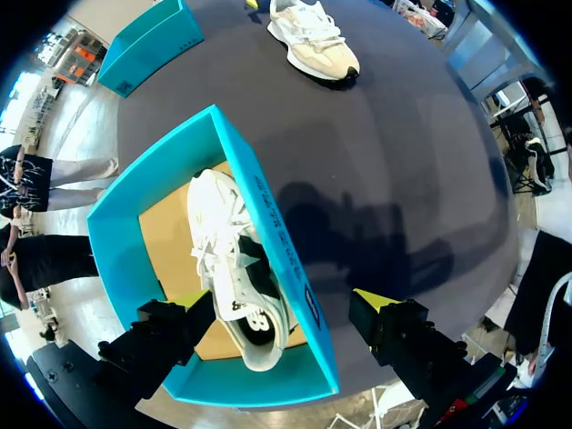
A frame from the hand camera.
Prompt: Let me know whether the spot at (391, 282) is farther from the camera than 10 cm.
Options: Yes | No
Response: Yes

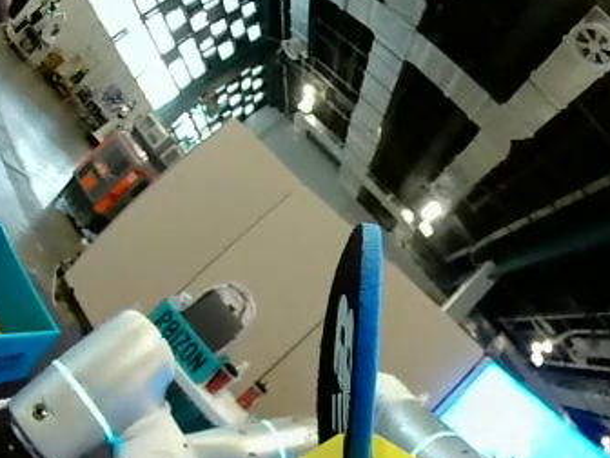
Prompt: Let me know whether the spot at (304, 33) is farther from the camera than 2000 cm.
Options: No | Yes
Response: No

